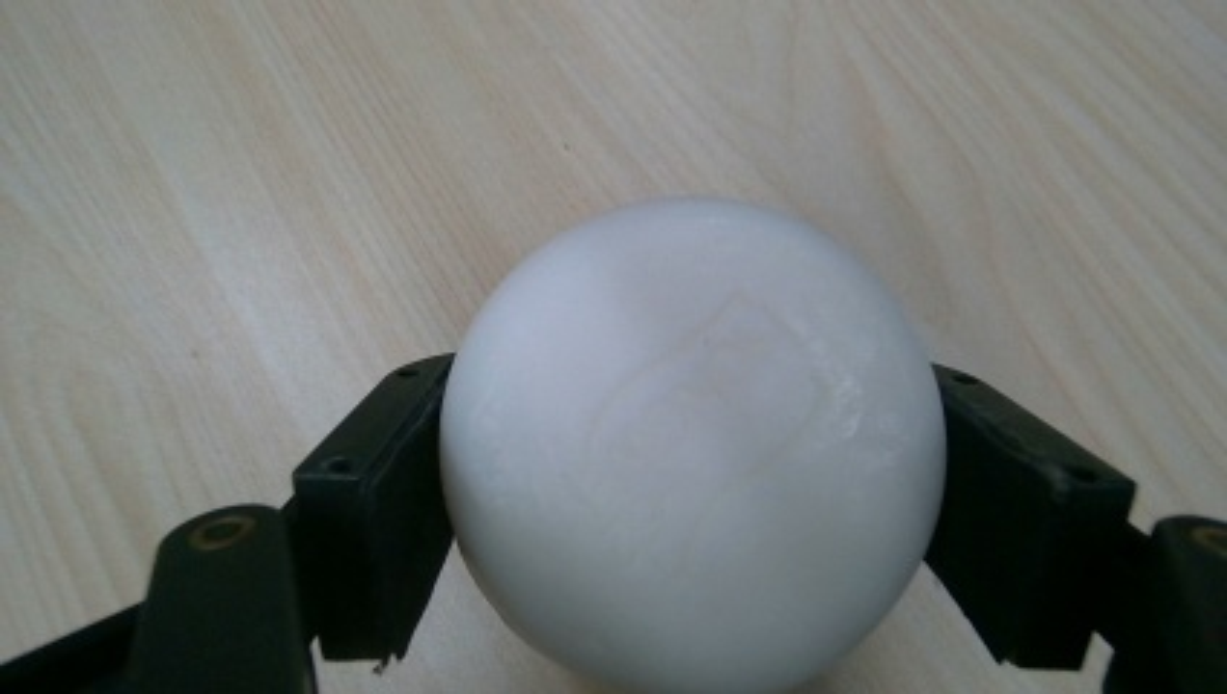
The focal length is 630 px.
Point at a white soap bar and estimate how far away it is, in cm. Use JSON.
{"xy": [695, 435], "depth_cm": 6.8}
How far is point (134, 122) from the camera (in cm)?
14.7
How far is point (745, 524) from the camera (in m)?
0.067
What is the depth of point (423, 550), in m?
0.077
